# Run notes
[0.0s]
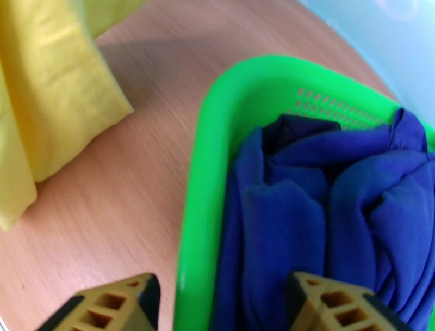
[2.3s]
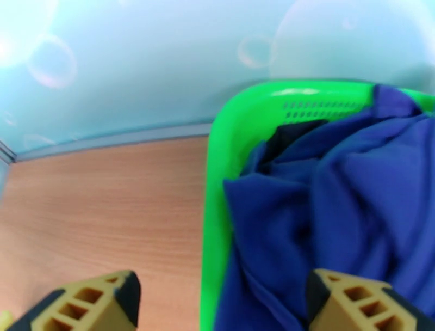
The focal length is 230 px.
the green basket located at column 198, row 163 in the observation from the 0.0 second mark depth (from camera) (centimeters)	10.5
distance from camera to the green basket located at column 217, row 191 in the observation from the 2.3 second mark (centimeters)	16.0
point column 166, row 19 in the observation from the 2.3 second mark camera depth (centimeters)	19.3
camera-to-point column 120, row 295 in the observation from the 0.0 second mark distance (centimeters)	6.8
